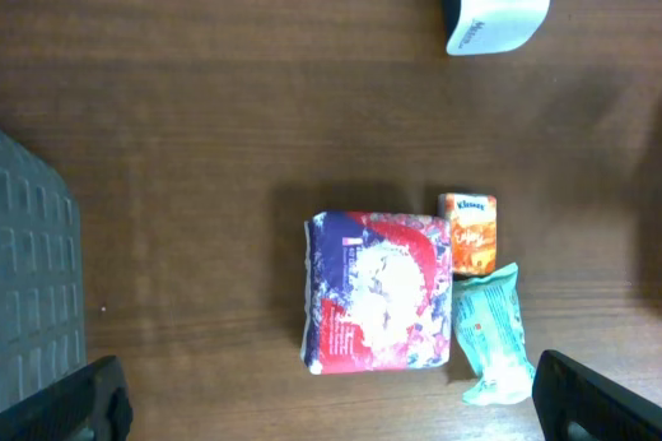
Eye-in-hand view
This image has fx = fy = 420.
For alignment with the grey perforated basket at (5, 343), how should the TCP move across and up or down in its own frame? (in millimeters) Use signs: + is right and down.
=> (-187, 88)
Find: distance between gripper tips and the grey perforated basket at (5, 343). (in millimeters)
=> 234
